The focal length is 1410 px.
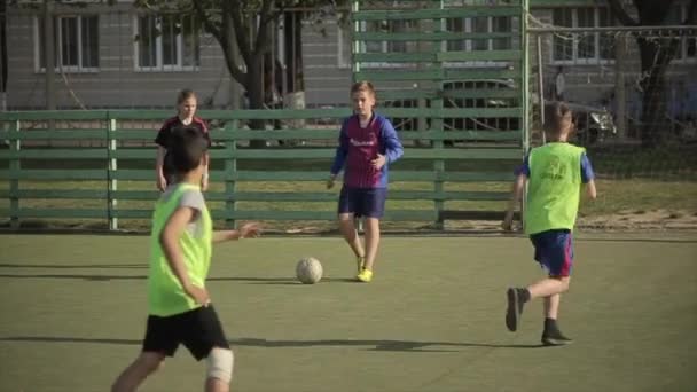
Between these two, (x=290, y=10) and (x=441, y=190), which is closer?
(x=441, y=190)

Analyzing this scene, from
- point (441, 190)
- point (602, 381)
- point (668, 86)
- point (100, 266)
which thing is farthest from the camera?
point (668, 86)

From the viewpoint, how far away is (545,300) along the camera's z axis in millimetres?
9594

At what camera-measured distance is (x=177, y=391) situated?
8227 millimetres

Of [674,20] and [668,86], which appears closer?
[668,86]

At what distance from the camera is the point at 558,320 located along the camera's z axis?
10602 millimetres

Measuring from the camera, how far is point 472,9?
17453mm

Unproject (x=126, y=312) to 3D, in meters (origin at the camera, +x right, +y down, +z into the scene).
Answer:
(-1.80, 0.94, 11.40)

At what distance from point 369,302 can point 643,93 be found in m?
14.4

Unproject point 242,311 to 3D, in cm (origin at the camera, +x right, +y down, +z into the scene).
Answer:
(-85, 93, 1133)

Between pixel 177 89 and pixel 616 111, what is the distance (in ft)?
67.3

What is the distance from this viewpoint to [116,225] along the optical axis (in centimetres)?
1855

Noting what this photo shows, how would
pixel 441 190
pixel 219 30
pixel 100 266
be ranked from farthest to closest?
pixel 219 30 > pixel 441 190 > pixel 100 266

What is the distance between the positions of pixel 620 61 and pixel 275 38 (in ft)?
35.4

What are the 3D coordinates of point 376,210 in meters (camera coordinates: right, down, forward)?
(0.26, 0.13, 13.10)

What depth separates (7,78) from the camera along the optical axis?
39.0 m

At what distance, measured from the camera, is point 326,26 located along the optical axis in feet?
138

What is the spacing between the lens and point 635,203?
64.6ft

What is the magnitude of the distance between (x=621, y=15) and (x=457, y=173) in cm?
1393

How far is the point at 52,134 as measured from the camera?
740 inches

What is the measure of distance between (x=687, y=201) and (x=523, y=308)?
10148 millimetres

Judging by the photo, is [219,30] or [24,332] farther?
[219,30]

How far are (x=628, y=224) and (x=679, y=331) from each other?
7.80 metres
